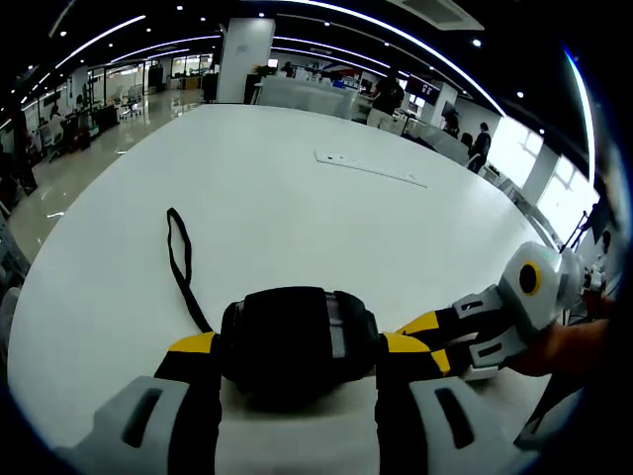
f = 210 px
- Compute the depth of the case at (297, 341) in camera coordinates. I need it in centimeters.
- 7.0cm
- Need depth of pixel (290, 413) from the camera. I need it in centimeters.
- 10.6cm
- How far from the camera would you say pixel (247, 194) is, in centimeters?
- 26.5cm
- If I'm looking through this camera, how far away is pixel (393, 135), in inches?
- 34.6in
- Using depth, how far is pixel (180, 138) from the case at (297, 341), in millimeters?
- 513mm
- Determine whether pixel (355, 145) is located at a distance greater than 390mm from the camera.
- yes
